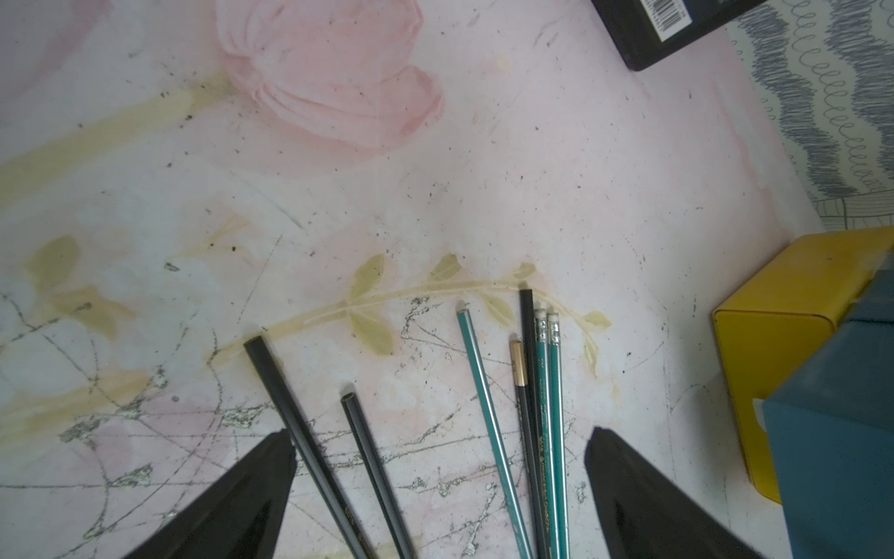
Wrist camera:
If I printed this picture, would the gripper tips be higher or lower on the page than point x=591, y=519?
Higher
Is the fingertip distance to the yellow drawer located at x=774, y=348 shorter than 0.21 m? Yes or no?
No
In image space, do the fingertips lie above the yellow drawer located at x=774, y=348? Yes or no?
No
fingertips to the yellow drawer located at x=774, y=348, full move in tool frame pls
Right 0.272 m, down 0.079 m, forward 0.139 m
